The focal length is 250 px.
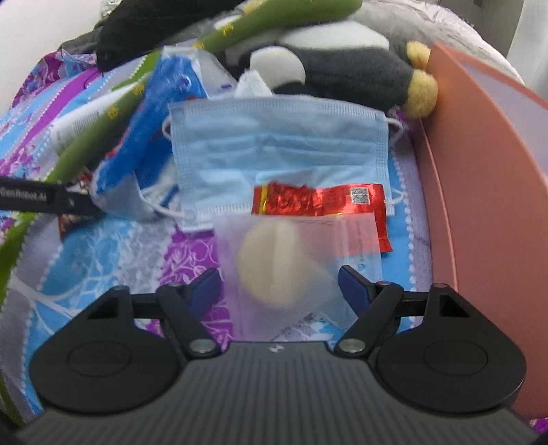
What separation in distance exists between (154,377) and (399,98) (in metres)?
0.250

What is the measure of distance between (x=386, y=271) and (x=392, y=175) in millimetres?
102

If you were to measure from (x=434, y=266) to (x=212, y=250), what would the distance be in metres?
0.169

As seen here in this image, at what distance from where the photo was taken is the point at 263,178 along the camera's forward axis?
0.195 metres

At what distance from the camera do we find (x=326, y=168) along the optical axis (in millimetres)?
202

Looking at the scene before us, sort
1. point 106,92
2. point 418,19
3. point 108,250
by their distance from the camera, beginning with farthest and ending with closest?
point 418,19
point 106,92
point 108,250

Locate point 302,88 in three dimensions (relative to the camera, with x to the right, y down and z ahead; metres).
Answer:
(0.021, -0.106, 0.202)

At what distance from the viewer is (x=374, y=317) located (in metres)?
0.069

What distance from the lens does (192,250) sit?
178 mm

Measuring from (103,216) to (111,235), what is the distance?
1.01 inches

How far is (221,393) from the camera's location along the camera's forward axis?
1.61 inches

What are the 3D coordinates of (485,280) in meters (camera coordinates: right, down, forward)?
(0.115, 0.039, 0.103)

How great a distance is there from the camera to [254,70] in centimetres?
18.8

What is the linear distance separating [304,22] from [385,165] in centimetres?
18.4

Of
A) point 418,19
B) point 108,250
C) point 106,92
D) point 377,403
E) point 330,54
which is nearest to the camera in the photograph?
point 377,403

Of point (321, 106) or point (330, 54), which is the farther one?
point (330, 54)

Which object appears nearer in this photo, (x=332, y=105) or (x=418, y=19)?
(x=332, y=105)

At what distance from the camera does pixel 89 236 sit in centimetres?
18.2

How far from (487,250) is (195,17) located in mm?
581

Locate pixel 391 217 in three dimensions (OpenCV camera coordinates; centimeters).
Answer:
(9.2, 0.5, 19.4)

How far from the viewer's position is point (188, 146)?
17.0 centimetres

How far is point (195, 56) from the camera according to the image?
167 mm

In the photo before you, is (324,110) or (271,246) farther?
(324,110)
